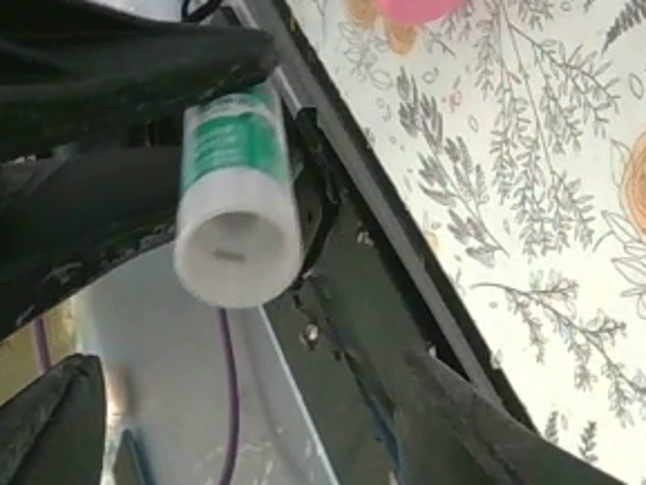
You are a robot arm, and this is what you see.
[INFO] pixel (499, 385) depth from viewpoint: 41 cm
[INFO] less depth (pixel (213, 392) vs pixel (10, 213)): Pixel (10, 213)
[INFO] farther one between pixel (289, 229) and pixel (613, 179): Pixel (613, 179)
[INFO] pixel (307, 202) depth value: 53 cm
[INFO] pixel (231, 229) depth (from camera): 15 cm
